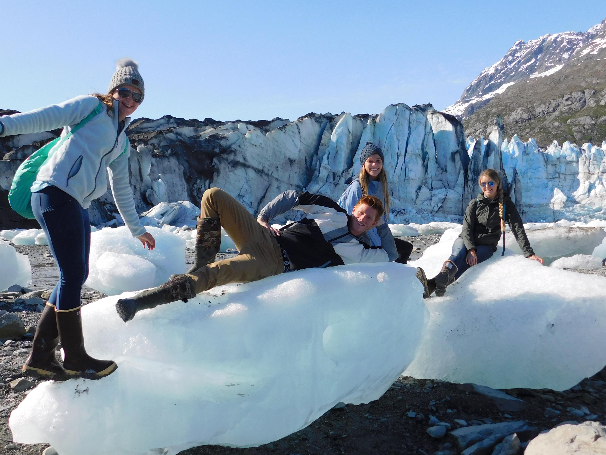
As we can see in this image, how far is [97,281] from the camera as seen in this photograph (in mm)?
5124

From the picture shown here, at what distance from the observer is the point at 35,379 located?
2.56 metres

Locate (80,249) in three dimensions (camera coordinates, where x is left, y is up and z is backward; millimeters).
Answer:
(938, -92, -1776)

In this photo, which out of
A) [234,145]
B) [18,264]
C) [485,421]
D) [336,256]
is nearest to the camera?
[485,421]

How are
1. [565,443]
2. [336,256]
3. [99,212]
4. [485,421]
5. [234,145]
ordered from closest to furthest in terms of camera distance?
[565,443] → [485,421] → [336,256] → [99,212] → [234,145]

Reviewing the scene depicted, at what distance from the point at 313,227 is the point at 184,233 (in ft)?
33.1

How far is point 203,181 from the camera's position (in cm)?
1980

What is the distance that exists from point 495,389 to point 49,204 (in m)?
2.62

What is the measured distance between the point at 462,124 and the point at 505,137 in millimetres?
38436

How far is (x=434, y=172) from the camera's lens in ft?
73.9

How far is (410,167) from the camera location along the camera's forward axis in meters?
22.1

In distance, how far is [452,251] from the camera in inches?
132

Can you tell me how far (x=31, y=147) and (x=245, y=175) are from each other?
8726mm

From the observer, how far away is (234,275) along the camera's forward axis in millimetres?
2206

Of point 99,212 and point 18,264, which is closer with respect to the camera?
point 18,264

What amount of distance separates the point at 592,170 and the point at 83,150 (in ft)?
104

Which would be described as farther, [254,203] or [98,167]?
[254,203]

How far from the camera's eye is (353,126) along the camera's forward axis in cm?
2162

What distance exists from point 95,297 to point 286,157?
16613 millimetres

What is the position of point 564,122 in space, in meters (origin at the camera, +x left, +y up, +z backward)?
(-38.47, 15.49, -60.66)

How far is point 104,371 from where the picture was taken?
1.76 meters

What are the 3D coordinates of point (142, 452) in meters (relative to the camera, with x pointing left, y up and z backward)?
(0.66, -0.93, -1.73)

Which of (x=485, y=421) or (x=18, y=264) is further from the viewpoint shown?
(x=18, y=264)
